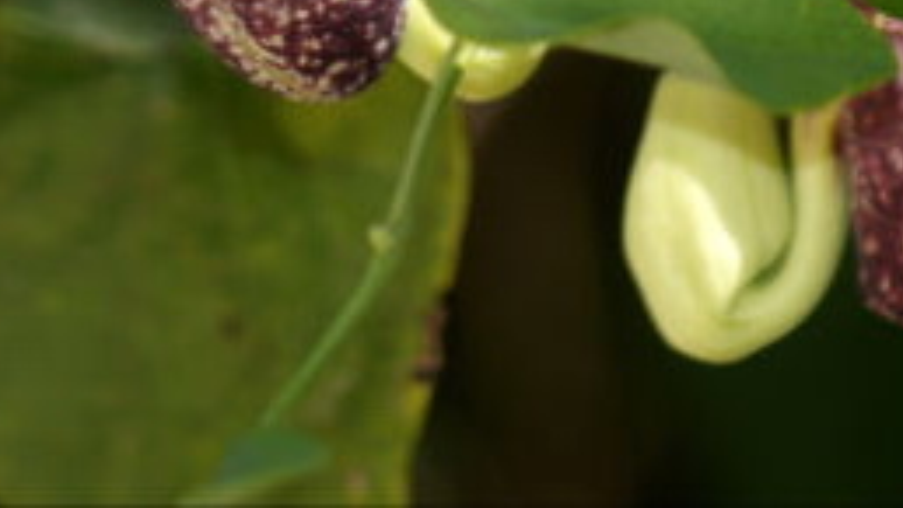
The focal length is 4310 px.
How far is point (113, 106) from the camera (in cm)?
52.4
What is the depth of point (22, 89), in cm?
52.3
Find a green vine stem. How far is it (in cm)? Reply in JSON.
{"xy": [379, 246], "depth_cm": 38.2}
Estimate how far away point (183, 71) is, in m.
0.53
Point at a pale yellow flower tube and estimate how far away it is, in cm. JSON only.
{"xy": [733, 218], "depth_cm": 40.6}
